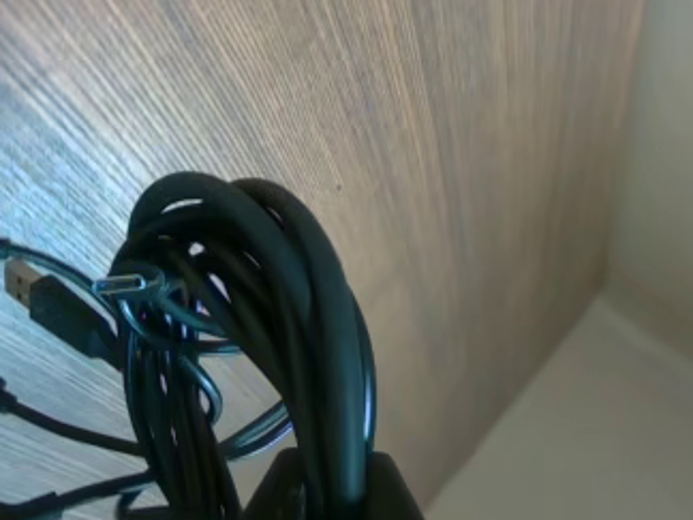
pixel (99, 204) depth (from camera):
9.5 inches
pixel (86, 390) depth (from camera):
11.5 inches
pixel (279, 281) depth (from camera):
3.9 inches
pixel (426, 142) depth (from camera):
15.3 inches
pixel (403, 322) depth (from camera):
19.8 inches
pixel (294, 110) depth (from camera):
11.4 inches
